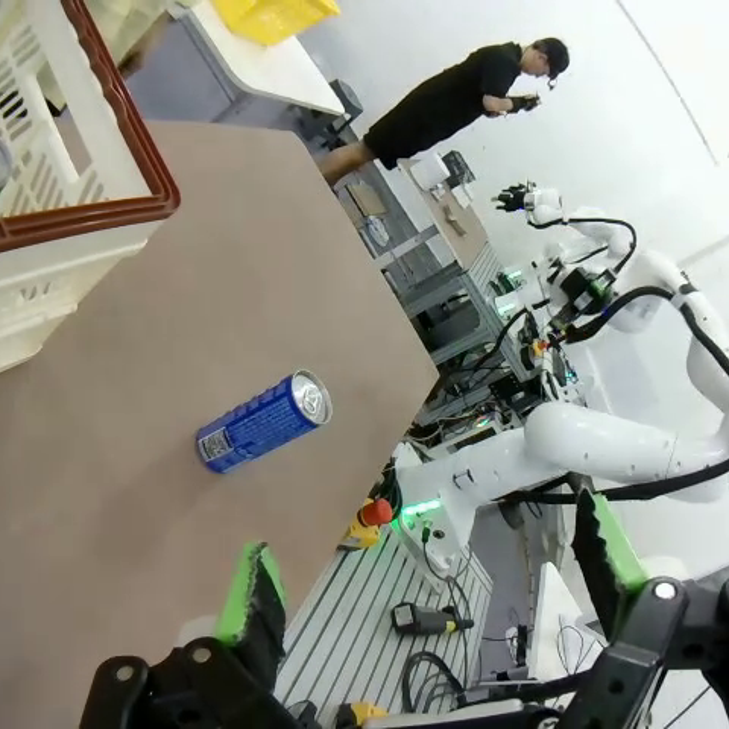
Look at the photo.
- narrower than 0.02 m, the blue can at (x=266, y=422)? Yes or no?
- No.
